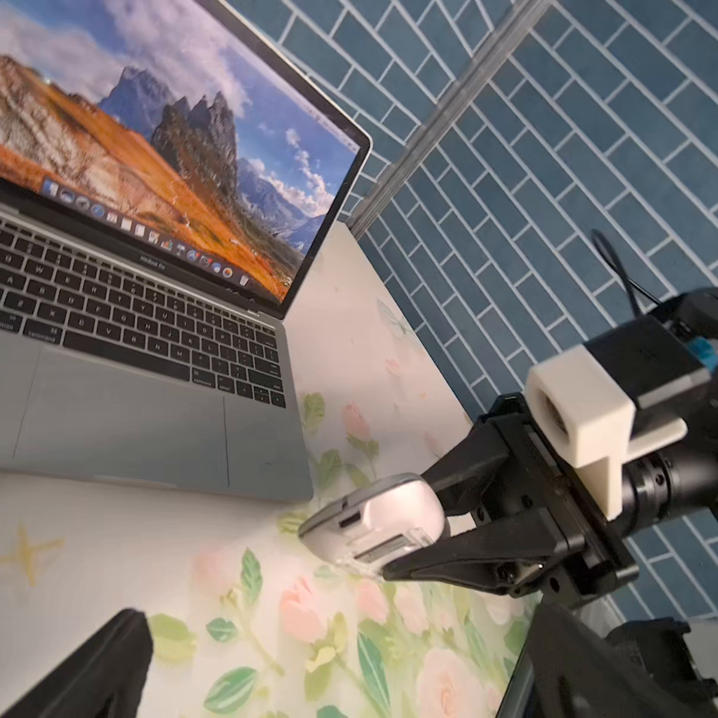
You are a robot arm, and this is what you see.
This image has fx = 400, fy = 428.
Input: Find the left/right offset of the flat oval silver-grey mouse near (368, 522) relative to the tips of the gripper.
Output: right: 0.5 inches
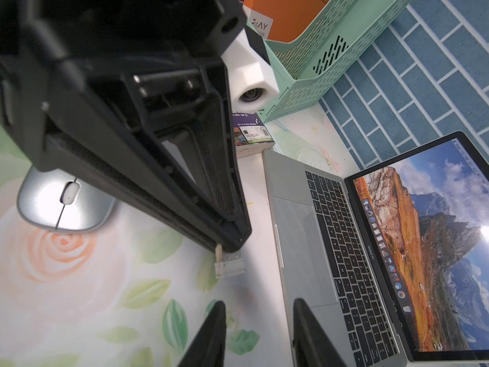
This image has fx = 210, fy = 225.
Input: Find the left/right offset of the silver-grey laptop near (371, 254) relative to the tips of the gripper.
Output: right: 8.6 inches
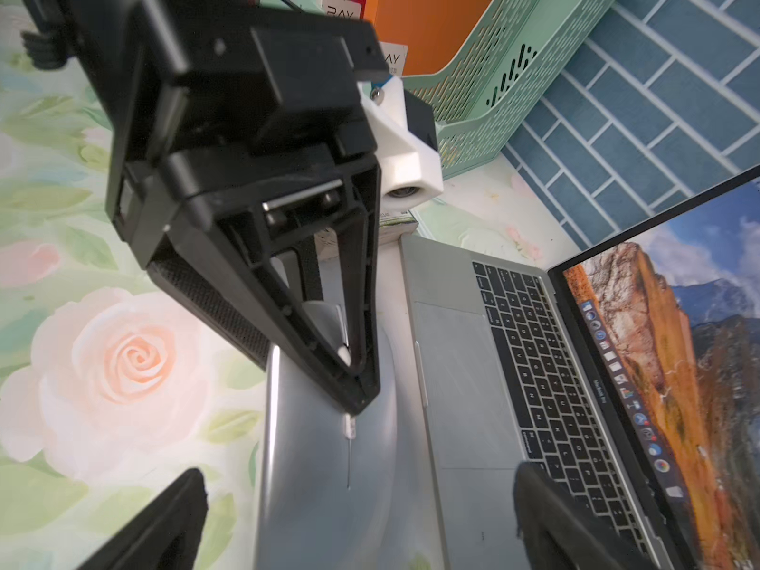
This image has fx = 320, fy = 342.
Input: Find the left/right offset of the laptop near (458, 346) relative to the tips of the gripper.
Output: right: 4.0 inches
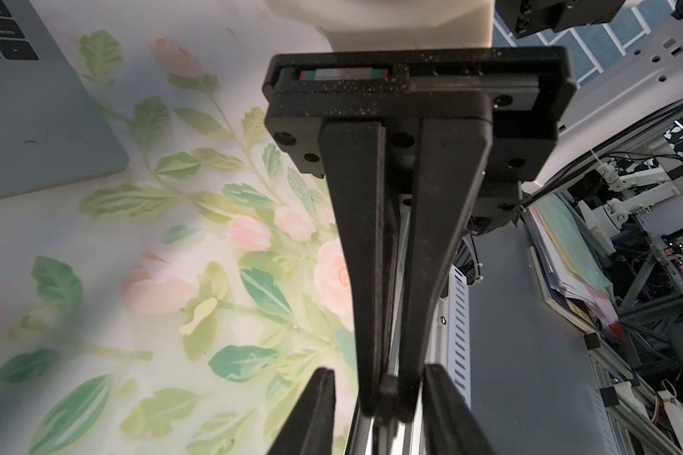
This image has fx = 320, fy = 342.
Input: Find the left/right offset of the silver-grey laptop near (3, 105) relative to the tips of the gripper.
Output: left: 9.2 inches
